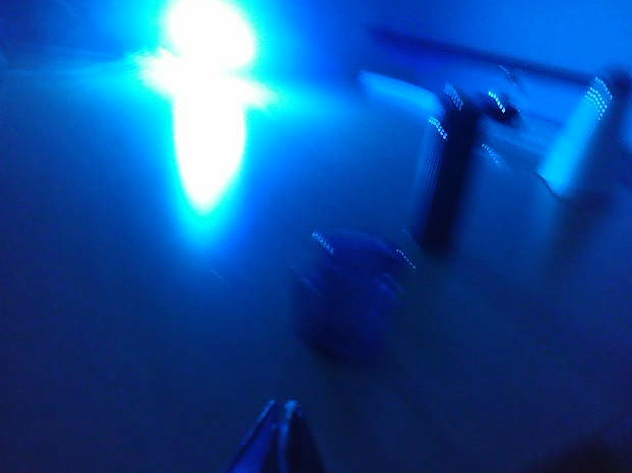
Check whether point (200, 201) lies at a greater depth than point (417, 116). True or false?
=> False
Relative to the camera, is point (335, 141) nearer than point (330, 28)? True or false?
=> True
What distance separates point (578, 353) from the camera?
=> 49.7cm
How far does the camera sit from point (0, 109)?
=> 105.0cm
